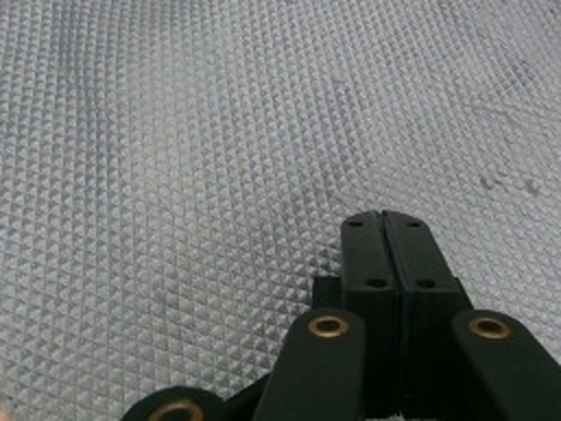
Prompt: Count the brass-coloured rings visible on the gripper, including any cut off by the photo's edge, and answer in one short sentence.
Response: There are three brass-coloured rings visible.

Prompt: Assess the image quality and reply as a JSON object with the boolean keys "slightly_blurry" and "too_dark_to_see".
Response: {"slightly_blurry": true, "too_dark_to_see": false}

Prompt: How far does the camera sit from the surface at (492, 219)? Report lengths in centimeters. Reply in plain English.
Response: About 14.6 cm from the camera.

Prompt: please estimate depth for the spot located at (199, 160)
Report lengths in centimeters. Reply in plain English.
Response: 15.6 cm, roughly.

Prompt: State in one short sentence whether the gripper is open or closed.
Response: The gripper is closed, with its two fingers pressed together.

